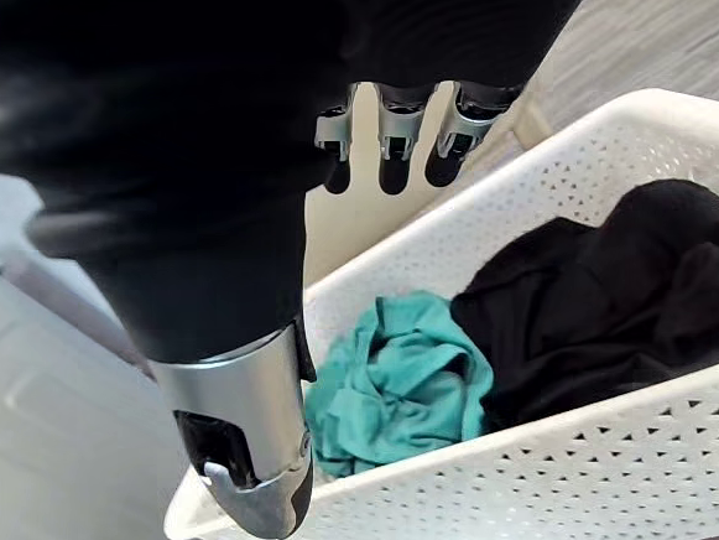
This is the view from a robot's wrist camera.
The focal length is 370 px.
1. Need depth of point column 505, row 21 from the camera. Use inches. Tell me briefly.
Approximately 2.6 inches.
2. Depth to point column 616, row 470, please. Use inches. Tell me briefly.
Depth: 6.1 inches.
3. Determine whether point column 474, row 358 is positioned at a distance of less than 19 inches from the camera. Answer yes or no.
Yes.
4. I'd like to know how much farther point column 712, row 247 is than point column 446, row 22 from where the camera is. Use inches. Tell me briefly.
Roughly 5.0 inches.
